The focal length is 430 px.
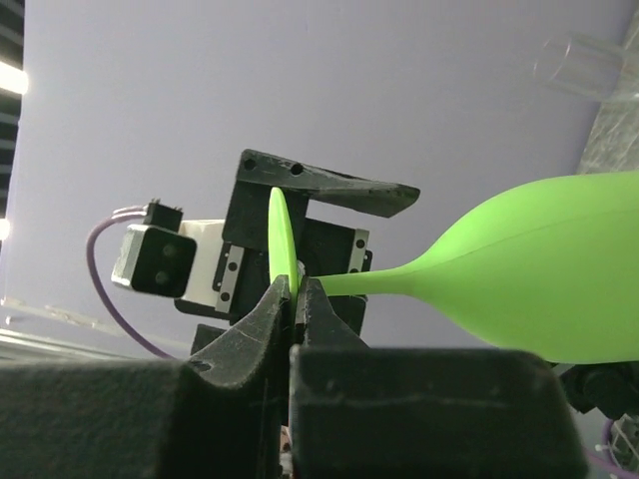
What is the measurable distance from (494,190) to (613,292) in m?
0.585

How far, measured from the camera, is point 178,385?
34 mm

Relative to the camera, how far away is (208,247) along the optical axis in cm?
29.3

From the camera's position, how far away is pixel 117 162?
68.7 cm

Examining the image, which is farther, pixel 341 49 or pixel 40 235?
pixel 40 235

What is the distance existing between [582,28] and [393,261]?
44.7 centimetres

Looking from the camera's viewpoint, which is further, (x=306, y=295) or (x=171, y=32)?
(x=171, y=32)

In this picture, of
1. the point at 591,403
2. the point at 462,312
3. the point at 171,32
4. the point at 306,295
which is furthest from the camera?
the point at 171,32

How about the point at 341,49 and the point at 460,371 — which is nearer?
the point at 460,371

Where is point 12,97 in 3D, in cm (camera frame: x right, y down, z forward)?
(-181.8, -84.2, 252.4)

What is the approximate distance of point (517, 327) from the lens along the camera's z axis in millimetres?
153

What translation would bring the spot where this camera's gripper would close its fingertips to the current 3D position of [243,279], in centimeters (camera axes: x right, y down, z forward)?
(-4.4, 0.9, 13.9)

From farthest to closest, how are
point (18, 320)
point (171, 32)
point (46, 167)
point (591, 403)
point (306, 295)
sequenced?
point (18, 320) → point (46, 167) → point (171, 32) → point (591, 403) → point (306, 295)

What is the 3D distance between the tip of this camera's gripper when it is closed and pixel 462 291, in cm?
5.8

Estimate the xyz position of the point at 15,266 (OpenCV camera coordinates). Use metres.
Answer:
(-0.523, 0.047, 0.736)

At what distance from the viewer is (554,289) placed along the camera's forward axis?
145mm

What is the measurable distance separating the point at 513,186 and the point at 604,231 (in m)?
0.590

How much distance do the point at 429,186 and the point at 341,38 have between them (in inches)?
10.21

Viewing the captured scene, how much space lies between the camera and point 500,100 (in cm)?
65.7

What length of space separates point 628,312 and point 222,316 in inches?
8.87

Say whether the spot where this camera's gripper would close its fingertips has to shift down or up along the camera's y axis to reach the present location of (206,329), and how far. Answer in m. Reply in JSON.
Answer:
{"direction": "down", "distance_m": 0.038}

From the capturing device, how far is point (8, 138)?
2.596 m

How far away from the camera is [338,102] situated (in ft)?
2.143

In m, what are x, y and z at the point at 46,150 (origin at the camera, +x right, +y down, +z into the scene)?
(-0.437, -0.143, 0.685)

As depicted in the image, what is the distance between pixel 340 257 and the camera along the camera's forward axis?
0.298m

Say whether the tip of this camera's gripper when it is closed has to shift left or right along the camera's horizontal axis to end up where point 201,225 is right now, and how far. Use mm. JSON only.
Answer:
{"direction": "left", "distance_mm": 74}

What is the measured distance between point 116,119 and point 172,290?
19.68 inches
